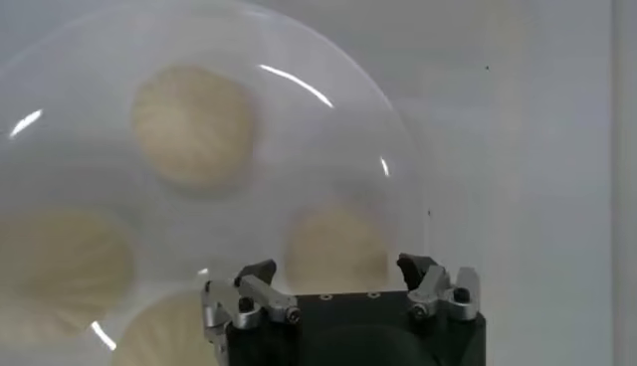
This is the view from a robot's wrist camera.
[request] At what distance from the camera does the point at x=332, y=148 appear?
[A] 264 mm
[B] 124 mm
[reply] [A] 264 mm
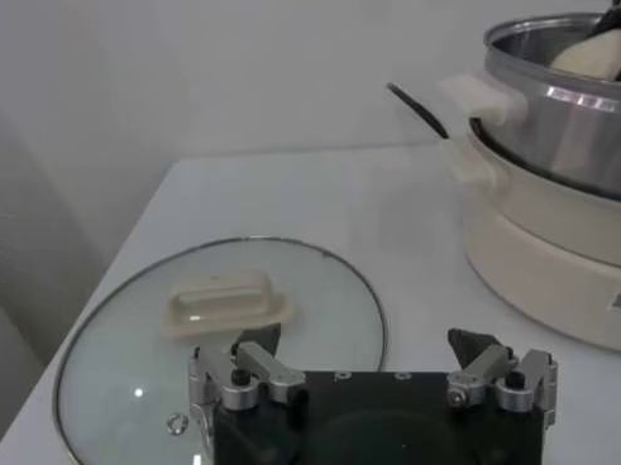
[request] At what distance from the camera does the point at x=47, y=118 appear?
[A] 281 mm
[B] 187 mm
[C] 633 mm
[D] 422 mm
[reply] [C] 633 mm
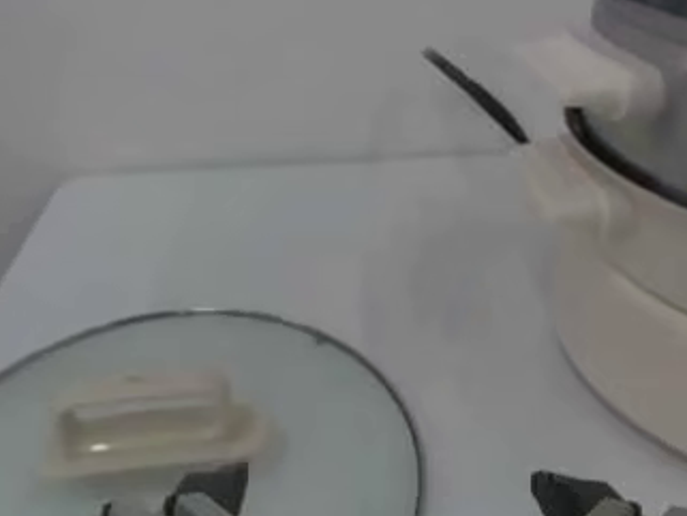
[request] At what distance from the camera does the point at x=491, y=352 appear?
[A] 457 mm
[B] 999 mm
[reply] [A] 457 mm
